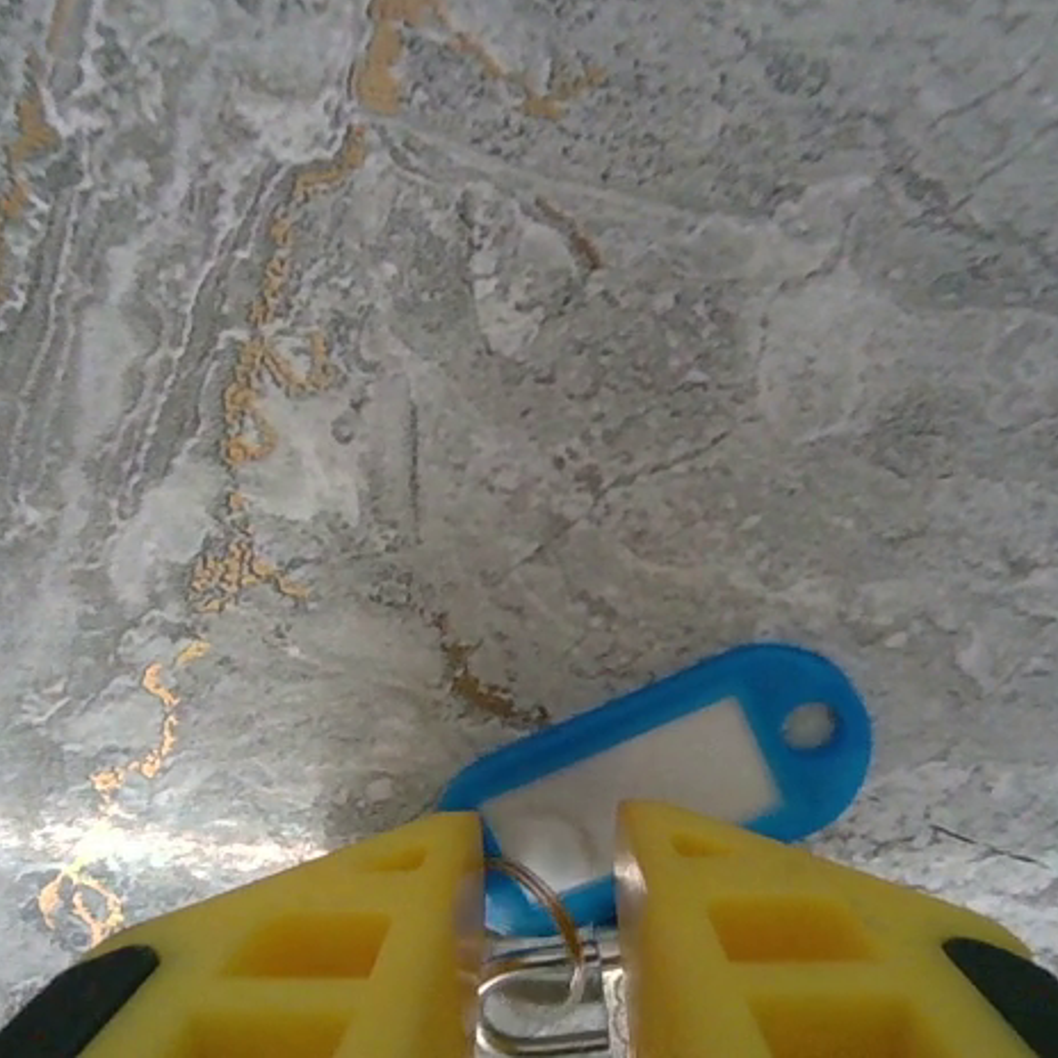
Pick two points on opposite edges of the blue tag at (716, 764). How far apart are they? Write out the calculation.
Actual size ≈ 4.1 cm
Edge pixels: (512, 856), (862, 699)
Size in pixels = √((862 - 512)² + (856 - 699)²) = 384 px
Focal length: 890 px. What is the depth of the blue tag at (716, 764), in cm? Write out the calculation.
Distance = focal length · actual size / size in pixels = 890 · 4.1 / 384 = 9.5 cm
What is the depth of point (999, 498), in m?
0.09
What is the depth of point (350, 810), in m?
0.10
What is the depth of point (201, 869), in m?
0.10
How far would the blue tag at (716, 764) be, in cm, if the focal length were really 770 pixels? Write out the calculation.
Distance = focal length · actual size / size in pixels = 770 · 4.1 / 384 = 8.2 cm
